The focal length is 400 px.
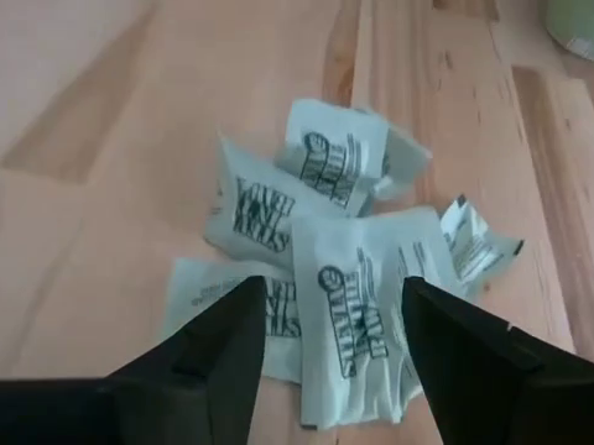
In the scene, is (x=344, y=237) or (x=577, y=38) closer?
(x=344, y=237)

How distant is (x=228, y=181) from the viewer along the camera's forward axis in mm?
136

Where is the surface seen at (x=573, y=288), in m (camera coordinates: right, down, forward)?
(0.106, 0.025, 0.150)

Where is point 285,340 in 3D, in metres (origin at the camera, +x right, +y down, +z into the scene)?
(-0.004, 0.036, 0.120)

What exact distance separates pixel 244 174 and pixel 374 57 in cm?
12.5

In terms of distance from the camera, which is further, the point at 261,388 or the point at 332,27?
the point at 332,27

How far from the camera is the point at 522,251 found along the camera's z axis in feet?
0.513

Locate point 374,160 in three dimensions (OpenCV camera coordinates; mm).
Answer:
(26, -21, 133)

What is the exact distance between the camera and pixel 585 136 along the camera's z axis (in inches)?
7.93

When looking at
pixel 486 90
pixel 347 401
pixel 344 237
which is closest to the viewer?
pixel 347 401

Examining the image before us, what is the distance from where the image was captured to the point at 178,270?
0.435ft

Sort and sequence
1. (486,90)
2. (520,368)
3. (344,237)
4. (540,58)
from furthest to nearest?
(540,58)
(486,90)
(344,237)
(520,368)

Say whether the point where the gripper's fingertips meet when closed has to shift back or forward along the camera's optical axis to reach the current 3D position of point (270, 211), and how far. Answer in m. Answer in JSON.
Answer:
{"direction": "forward", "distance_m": 0.023}

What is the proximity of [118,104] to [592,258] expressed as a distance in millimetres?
209

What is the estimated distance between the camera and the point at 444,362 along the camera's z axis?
3.12 inches

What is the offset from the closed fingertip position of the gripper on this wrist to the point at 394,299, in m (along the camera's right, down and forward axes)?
(0.019, 0.005, 0.017)

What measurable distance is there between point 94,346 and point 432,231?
4.63 inches

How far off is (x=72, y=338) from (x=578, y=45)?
0.295 metres

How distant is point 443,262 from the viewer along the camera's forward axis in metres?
0.139

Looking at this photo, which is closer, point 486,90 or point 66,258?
point 66,258

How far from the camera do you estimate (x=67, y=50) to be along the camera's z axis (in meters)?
0.188

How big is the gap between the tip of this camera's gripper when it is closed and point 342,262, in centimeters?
2.0

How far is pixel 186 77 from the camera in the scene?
18.7cm

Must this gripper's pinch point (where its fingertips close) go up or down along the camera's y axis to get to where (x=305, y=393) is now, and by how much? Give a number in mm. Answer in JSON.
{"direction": "down", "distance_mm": 30}

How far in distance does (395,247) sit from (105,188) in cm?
10.7

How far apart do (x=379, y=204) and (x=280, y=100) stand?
7.0 cm

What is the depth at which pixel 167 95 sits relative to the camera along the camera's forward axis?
179mm
